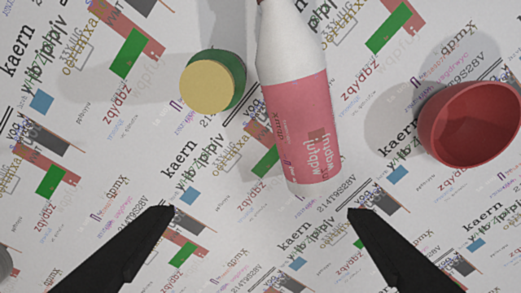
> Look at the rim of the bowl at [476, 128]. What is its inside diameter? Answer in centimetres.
Approximately 8 cm.
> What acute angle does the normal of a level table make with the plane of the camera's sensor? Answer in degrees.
Approximately 69°.
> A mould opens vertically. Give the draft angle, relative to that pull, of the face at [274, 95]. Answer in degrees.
Approximately 45°.
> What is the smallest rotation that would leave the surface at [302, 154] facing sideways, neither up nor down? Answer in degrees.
Approximately 71°.
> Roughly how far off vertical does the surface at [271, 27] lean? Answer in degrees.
Approximately 51°.
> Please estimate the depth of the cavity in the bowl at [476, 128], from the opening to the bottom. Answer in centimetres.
Approximately 4 cm.
